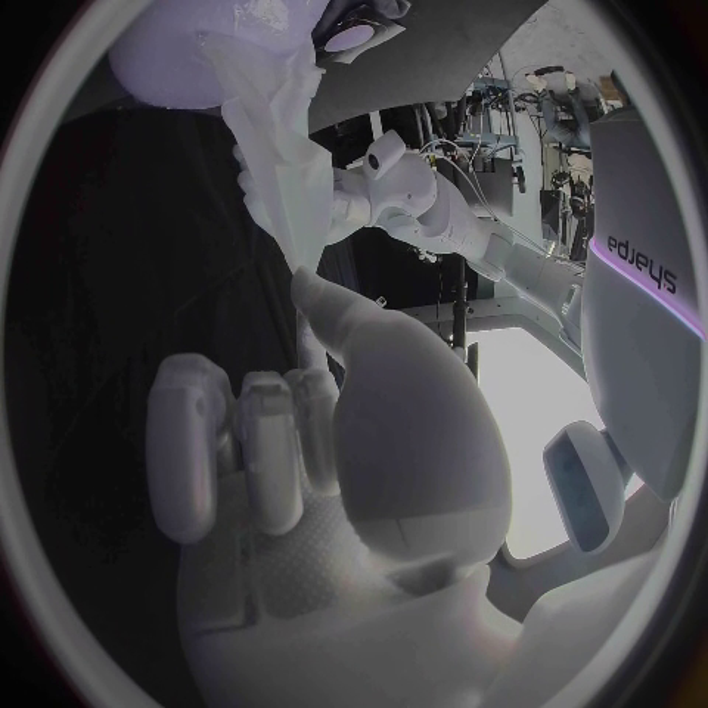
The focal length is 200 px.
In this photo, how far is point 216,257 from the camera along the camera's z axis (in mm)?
621

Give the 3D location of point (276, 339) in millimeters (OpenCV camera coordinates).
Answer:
(-376, -56, 1006)

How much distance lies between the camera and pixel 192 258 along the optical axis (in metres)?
0.52

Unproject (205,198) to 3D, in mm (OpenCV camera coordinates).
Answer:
(-529, -462, 541)

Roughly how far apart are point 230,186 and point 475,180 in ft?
4.94

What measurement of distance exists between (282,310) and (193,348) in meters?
0.58

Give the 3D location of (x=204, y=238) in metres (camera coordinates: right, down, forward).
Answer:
(-0.516, -0.331, 0.558)

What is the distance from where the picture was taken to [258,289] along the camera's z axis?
87.5 centimetres

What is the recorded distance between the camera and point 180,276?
47.7 centimetres

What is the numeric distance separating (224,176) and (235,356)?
61.9 cm

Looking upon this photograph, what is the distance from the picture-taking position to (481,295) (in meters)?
2.54

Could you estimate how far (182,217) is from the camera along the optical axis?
45.6 cm

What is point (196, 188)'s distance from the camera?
1.617ft

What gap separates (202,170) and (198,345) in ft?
1.75

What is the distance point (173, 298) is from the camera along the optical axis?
0.46 meters

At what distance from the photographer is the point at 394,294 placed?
3053mm

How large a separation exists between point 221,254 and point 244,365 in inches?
14.65

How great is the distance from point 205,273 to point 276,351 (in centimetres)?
49.3
